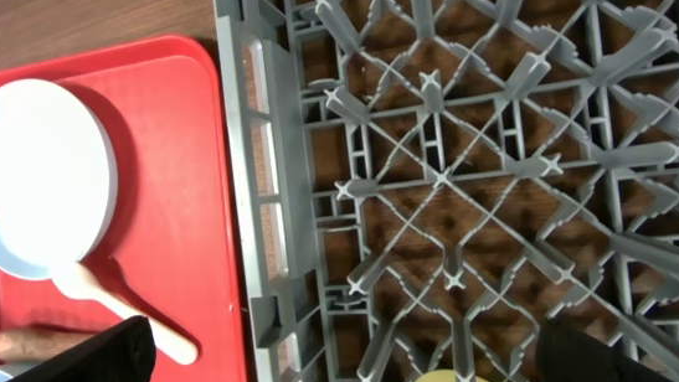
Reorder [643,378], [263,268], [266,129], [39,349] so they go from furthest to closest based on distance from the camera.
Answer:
[39,349]
[266,129]
[263,268]
[643,378]

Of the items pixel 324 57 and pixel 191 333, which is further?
pixel 191 333

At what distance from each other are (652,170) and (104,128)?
43.2cm

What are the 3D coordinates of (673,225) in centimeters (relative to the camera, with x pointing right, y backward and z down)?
(20.7, -24.4, 2.1)

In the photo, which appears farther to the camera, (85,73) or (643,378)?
(85,73)

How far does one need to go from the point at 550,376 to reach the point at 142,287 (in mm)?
360

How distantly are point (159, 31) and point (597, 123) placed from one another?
35.3 cm

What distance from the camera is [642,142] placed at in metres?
0.247

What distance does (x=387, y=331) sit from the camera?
0.277 metres

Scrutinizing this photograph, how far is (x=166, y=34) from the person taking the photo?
354mm

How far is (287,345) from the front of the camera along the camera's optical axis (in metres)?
0.255

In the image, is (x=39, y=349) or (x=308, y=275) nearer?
(x=308, y=275)

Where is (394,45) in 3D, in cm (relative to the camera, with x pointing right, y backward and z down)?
(4.0, -29.6, -10.8)

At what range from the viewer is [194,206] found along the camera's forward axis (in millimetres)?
348

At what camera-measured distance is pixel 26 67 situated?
375 millimetres

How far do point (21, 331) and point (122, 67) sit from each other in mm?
265

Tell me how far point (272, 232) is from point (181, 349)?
16.6cm

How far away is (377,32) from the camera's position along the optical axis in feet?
0.980

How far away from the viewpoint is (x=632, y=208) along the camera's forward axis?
0.824 feet

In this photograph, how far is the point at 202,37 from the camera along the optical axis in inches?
13.53

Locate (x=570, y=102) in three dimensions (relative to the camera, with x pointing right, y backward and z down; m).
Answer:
(0.151, -0.259, -0.058)

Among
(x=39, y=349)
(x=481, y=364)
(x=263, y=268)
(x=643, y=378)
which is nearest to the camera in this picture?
(x=643, y=378)

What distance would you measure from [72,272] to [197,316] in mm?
117
